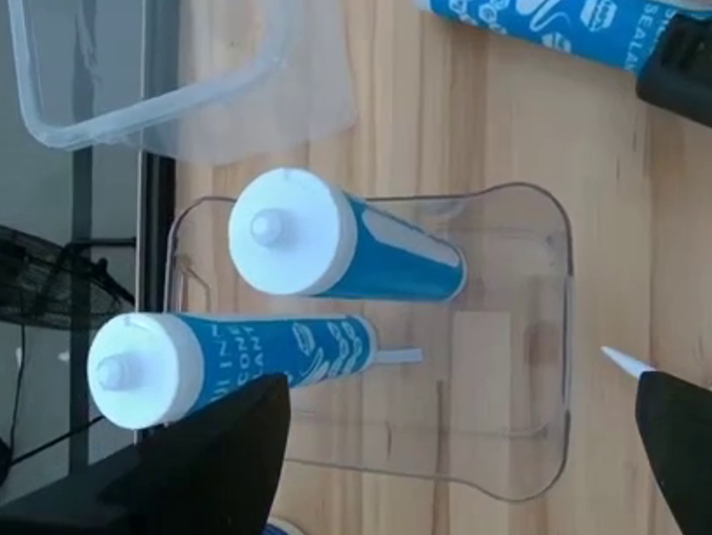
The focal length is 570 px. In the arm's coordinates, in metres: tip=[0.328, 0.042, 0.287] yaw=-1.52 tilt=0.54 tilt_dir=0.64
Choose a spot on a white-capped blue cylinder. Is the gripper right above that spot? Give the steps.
White-capped blue cylinder: pixel (321, 246)
Going straight down, the gripper lands at: (572, 369)
Offset right in the image ≈ -0.072 m
Offset up in the image ≈ 0.050 m
Image right, in the arm's axes = (cos(yaw), sin(yaw)) = (cos(-1.52), sin(-1.52)) = (0.051, -0.999)
Image up, in the arm's axes = (-sin(yaw), cos(yaw)) = (0.999, 0.051)
Move = offset right × image right + offset up × image up = -0.072 × (0.051, -0.999) + 0.050 × (0.999, 0.051) = (0.046, 0.074) m
Goal = tip + move = (0.328, 0.042) + (0.046, 0.074) = (0.374, 0.116) m
Length of the move = √(0.046² + 0.074²) = 0.087 m
Lined up (within 0.02 m)? 0.087 ≥ 0.02, so no
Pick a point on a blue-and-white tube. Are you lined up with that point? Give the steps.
Blue-and-white tube: pixel (599, 21)
Going straight down, the gripper lands at: (572, 369)
Offset right in the image ≈ 0.028 m
Offset up in the image ≈ 0.207 m
Image right, in the arm's axes = (cos(yaw), sin(yaw)) = (cos(-1.52), sin(-1.52)) = (0.051, -0.999)
Image up, in the arm's axes = (-sin(yaw), cos(yaw)) = (0.999, 0.051)
Move = offset right × image right + offset up × image up = 0.028 × (0.051, -0.999) + 0.207 × (0.999, 0.051) = (0.208, -0.017) m
Goal = tip + move = (0.328, 0.042) + (0.208, -0.017) = (0.536, 0.025) m
Length of the move = √(0.208² + (-0.017)²) = 0.209 m
Lined up (within 0.02 m)? 0.209 ≥ 0.02, so no
